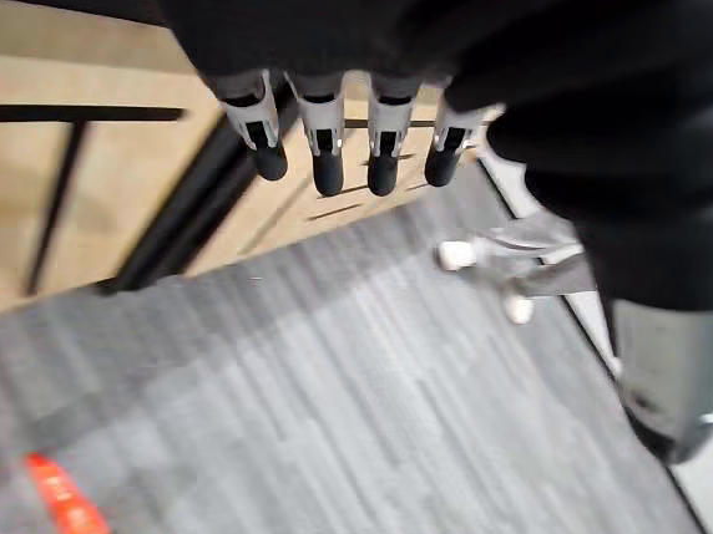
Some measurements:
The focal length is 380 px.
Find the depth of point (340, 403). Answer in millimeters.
It's roughly 1034 mm from the lens.
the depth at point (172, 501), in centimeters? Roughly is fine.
Looks like 74 cm.
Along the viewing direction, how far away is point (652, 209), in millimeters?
About 85 mm.
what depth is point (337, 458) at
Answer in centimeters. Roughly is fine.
Estimated at 97 cm.
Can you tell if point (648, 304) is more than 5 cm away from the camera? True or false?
True
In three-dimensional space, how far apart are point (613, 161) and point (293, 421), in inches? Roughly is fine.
Somewhere around 39 in.
